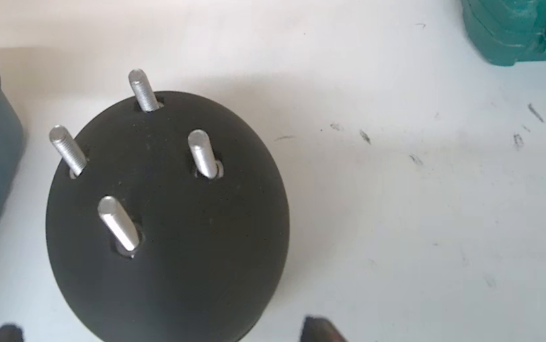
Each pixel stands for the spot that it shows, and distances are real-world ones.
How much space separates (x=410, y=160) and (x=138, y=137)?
7.27 inches

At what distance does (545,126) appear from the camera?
12.46 inches

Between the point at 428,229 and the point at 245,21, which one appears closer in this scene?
the point at 428,229

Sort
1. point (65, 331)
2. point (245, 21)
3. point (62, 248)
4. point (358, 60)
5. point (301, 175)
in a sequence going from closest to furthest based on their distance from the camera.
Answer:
point (62, 248), point (65, 331), point (301, 175), point (358, 60), point (245, 21)

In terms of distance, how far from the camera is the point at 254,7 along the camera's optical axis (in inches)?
14.90

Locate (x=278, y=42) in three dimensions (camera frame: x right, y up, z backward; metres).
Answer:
(0.003, 0.096, -0.358)

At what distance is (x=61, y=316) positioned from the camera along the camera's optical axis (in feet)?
0.867

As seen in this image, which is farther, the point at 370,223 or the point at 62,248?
the point at 370,223

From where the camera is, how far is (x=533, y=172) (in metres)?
0.303

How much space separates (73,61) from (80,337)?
0.217 m

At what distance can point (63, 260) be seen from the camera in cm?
17.9

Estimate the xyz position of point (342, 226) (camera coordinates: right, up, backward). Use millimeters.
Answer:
(37, -28, -289)

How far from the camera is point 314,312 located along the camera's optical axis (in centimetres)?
26.7

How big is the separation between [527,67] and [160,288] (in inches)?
10.99

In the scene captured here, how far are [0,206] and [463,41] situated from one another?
13.64 inches

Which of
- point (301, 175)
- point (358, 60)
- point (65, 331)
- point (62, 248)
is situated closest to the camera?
point (62, 248)

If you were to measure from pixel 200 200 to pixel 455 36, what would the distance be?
9.85 inches

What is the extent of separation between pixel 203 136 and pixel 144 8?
10.52 inches

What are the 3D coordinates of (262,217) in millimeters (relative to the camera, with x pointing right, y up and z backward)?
(-6, -18, -204)

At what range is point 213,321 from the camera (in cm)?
19.4

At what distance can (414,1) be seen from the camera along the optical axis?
36.9 centimetres

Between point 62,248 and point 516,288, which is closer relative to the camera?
point 62,248

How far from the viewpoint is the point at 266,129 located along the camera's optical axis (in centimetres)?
32.0
